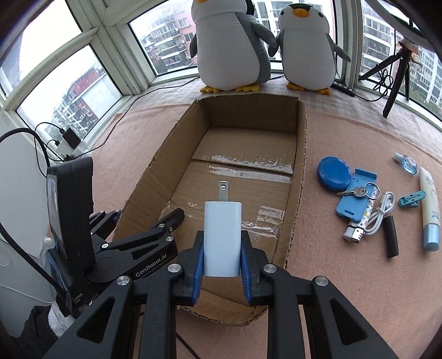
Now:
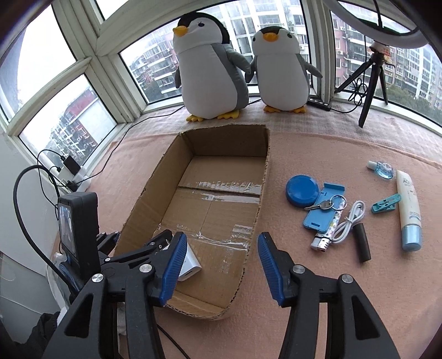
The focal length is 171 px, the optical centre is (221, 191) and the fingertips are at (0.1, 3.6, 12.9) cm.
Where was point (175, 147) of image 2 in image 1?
[190, 114]
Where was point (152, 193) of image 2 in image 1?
[161, 165]
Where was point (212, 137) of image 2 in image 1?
[235, 106]
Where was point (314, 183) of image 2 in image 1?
[346, 167]
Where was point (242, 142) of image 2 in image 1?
[269, 114]
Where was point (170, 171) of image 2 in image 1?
[183, 142]
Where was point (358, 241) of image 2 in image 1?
[387, 234]
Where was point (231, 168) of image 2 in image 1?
[255, 141]
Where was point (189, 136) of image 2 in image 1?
[207, 103]
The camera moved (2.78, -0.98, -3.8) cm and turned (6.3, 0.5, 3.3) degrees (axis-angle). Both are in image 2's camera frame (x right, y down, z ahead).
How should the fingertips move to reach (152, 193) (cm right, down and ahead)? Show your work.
Match in image 1: (161, 165)
Lens distortion: small
With the camera's turn undone = (161, 165) rotated by (-6.3, -0.5, -3.3) degrees = (159, 187)
Disparity in x = 159 - 152 = 7 px, too small to triangulate
Depth by eye ≈ 25.6 cm
Right of the camera ≈ -11.0 cm
Down from the camera ≈ 0.3 cm
Offset = (right, down, depth) - fingertips = (-11.0, 0.3, 25.6) - (0.1, 3.6, 12.9) = (-11.1, -3.3, 12.7) cm
Between the fingers? no
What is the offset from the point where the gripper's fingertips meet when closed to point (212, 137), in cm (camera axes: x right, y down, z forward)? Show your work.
Match in image 1: (235, 106)
Lens distortion: small
With the camera's turn undone = (235, 106) rotated by (-6.3, -0.5, -3.3) degrees = (229, 128)
Disparity in x = 229 - 212 = 17 px
Pixels from centre = 229 - 221 = 8 px
Depth = (focal length · move right - pixels from centre · move ahead) / disparity = (171 · 2.78 - 8 · (-3.8)) / 17 = (475.38 - (-30.4)) / 17 = 505.78 / 17 = 29.8 cm
Right of the camera ≈ -1.6 cm
Down from the camera ≈ -9.8 cm
Offset = (right, down, depth) - fingertips = (-1.6, -9.8, 29.8) - (0.1, 3.6, 12.9) = (-1.7, -13.4, 16.9) cm
Between the fingers? no
